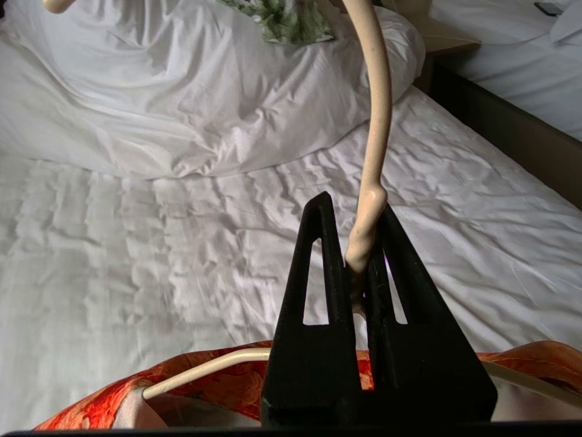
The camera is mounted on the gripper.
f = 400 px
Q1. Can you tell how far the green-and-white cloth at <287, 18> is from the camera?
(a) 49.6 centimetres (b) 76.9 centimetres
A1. (b)

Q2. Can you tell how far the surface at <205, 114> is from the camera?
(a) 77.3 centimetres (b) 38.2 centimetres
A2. (a)

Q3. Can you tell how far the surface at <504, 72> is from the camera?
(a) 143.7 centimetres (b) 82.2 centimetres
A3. (a)

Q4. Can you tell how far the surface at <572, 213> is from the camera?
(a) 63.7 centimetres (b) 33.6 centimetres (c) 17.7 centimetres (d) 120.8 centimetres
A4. (a)

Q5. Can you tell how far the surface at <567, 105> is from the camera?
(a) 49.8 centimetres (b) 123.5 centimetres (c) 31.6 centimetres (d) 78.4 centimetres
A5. (b)

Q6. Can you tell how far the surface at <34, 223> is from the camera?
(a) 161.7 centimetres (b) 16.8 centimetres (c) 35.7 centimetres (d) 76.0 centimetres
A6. (d)

